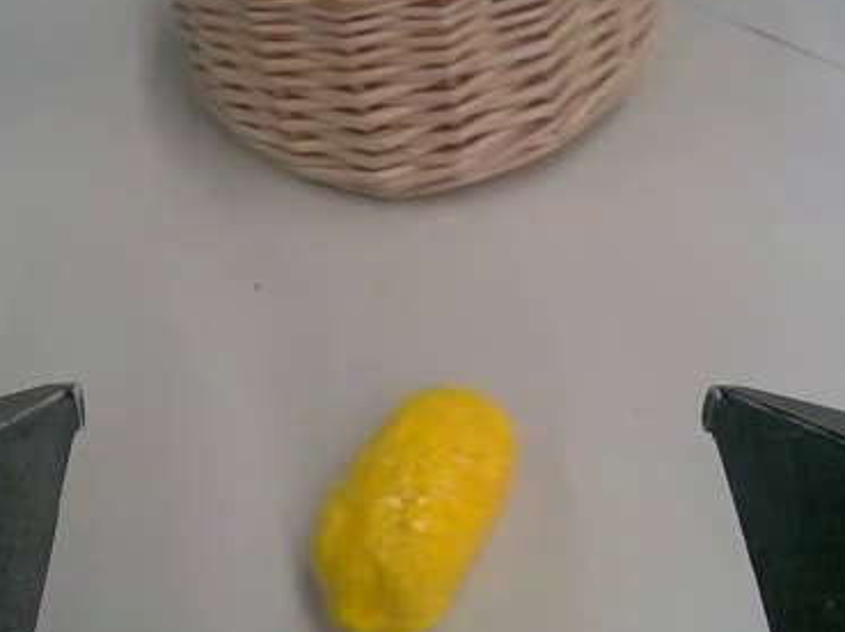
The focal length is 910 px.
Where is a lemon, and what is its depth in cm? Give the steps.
Position in the image: (415, 509)
Opposite edges: (343, 630), (477, 392)
Size in pixels = sqrt((477 - 343)^2 + (630 - 392)^2) = 273 px
Physical size: about 7.5 cm
Distance from the camera = focal length * physical size / size in pixels = 910 * 7.5 / 273 = 25.0 cm
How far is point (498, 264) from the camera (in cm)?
33.1
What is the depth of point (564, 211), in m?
0.342
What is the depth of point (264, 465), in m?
0.291
